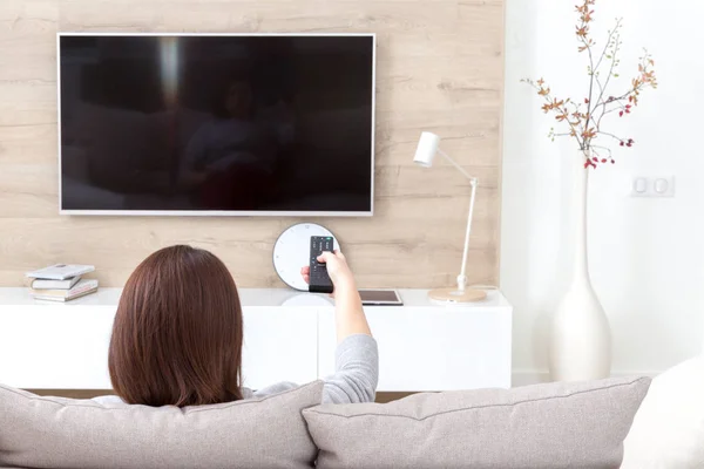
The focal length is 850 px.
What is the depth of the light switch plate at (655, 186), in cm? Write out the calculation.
Endpoints: (631, 186), (674, 186)
Physical size: about 19.6 cm
Apparent size = 674 - 631 = 43 px
Distance = focal length * physical size / apparent size = 850 * 19.6 / 43 = 387.4 cm
